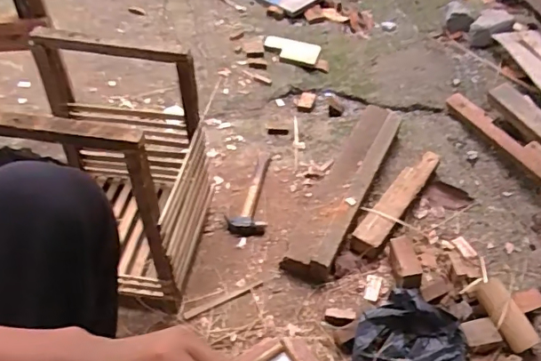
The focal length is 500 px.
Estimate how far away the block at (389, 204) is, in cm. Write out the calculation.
Opposite edges: (430, 151), (358, 254)
Physical span ≈ 28.1 cm
Span in the image = √((430 - 358)² + (254 - 151)²) = 126 px
Distance from the camera = focal length × physical span / span in the image = 500 × 28.1 / 126 = 111.5 cm
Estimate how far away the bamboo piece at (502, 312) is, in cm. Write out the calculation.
Opposite edges: (483, 280), (530, 351)
Physical span ≈ 15.3 cm
Span in the image = √((530 - 483)² + (351 - 280)²) = 85 px
Distance from the camera = focal length × physical span / span in the image = 500 × 15.3 / 85 = 90.0 cm
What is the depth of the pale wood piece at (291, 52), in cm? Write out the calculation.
Opposite edges: (263, 45), (319, 58)
Physical span ≈ 18.0 cm
Span in the image = √((319 - 263)² + (58 - 45)²) = 57 px
Distance from the camera = focal length × physical span / span in the image = 500 × 18.0 / 57 = 157.9 cm
